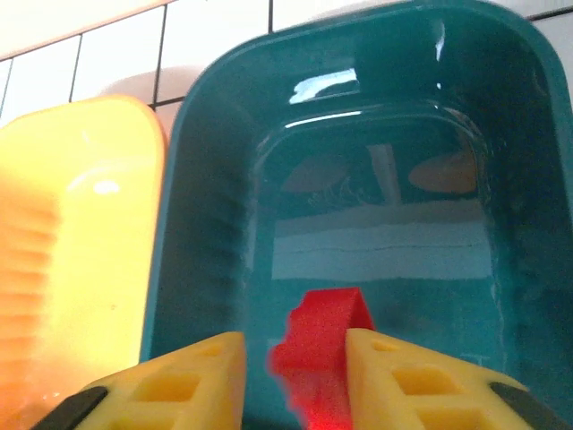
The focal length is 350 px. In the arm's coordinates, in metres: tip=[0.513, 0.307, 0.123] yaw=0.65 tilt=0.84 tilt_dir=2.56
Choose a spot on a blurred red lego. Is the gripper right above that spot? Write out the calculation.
Blurred red lego: at (322, 350)
Going straight down, the gripper lands at: (304, 348)
Gap right in the image ~ 0.004 m
Gap up in the image ~ -0.001 m
Image right, in the arm's axes = (cos(yaw), sin(yaw)) = (cos(0.65), sin(0.65)) = (0.796, 0.605)
Image up, in the arm's axes = (-sin(yaw), cos(yaw)) = (-0.605, 0.796)
Move = gap right * image right + gap up * image up = 0.004 * (0.796, 0.605) + (-0.001) * (-0.605, 0.796) = (0.004, 0.002) m
New position = tip + move = (0.513, 0.307) + (0.004, 0.002) = (0.517, 0.309) m
Length of the move = sqrt(0.004**2 + 0.002**2) = 0.004 m
Lined up (within 0.02 m)? 0.004 < 0.02, so yes
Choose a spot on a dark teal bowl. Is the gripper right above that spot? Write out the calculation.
Dark teal bowl: at (358, 134)
Going straight down, the gripper lands at: (304, 348)
Gap right in the image ~ 0.009 m
Gap up in the image ~ 0.114 m
Image right, in the arm's axes = (cos(yaw), sin(yaw)) = (cos(0.65), sin(0.65)) = (0.796, 0.605)
Image up, in the arm's axes = (-sin(yaw), cos(yaw)) = (-0.605, 0.796)
Move = gap right * image right + gap up * image up = 0.009 * (0.796, 0.605) + 0.114 * (-0.605, 0.796) = (-0.062, 0.096) m
New position = tip + move = (0.513, 0.307) + (-0.062, 0.096) = (0.451, 0.403) m
Length of the move = sqrt((-0.062)**2 + 0.096**2) = 0.114 m
Lined up (within 0.02 m)? 0.114 >= 0.02, so no
